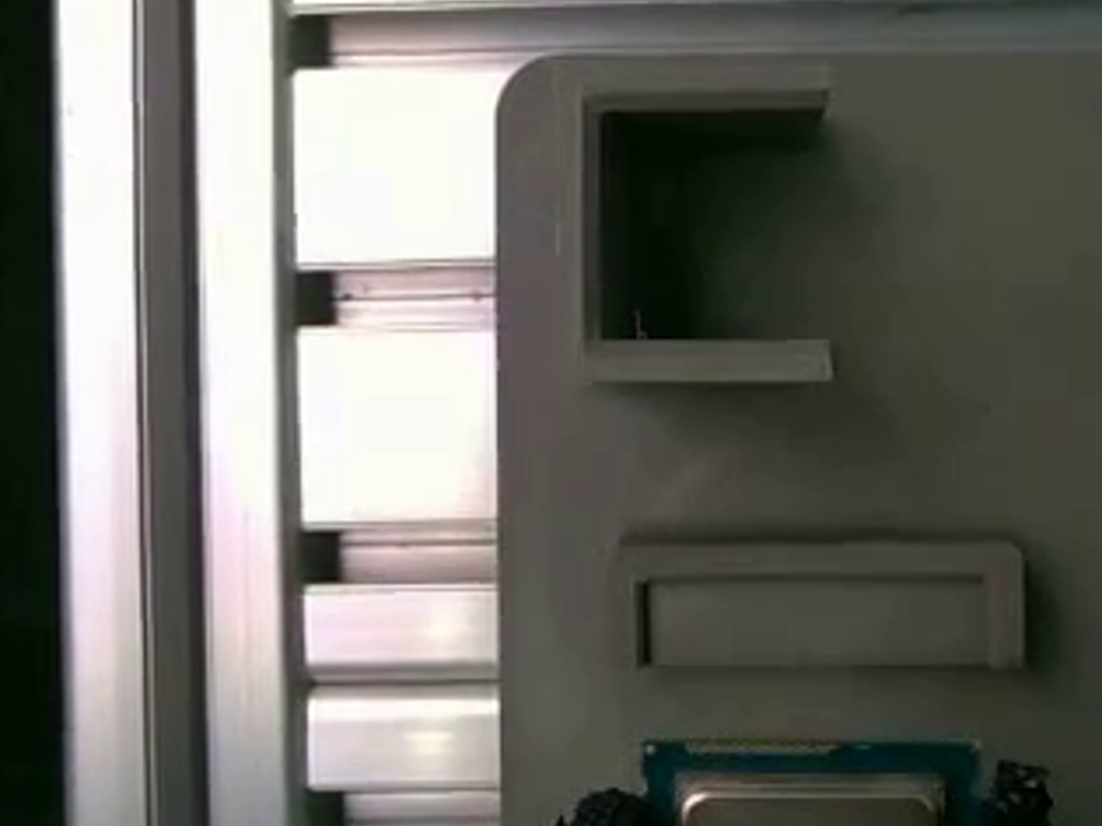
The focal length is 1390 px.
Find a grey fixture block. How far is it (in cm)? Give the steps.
Position in the image: (774, 600)
Endpoints: (634, 603), (1023, 603)
Span in pixels = 1023 - 634 = 389 px
True span ≈ 5.5 cm
Distance from the camera = focal length * true span / span in pixels = 1390 * 5.5 / 389 = 19.7 cm
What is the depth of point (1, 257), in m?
1.07
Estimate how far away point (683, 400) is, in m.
0.21
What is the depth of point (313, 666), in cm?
21.6
